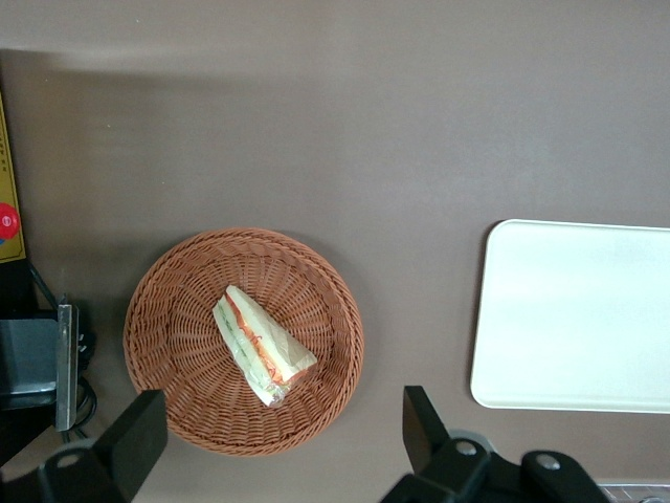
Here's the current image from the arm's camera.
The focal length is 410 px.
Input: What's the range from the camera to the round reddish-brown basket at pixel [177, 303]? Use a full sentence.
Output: Seen from the camera, the round reddish-brown basket at pixel [177, 303] lies at a depth of 52.8 cm.
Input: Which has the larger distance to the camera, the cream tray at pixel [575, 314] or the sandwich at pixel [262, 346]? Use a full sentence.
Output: Of the cream tray at pixel [575, 314] and the sandwich at pixel [262, 346], the more distant from the viewpoint is the cream tray.
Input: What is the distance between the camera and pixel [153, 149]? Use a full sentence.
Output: The z-distance from the camera to pixel [153, 149] is 50.9 cm.
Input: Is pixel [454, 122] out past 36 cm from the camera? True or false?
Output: True.
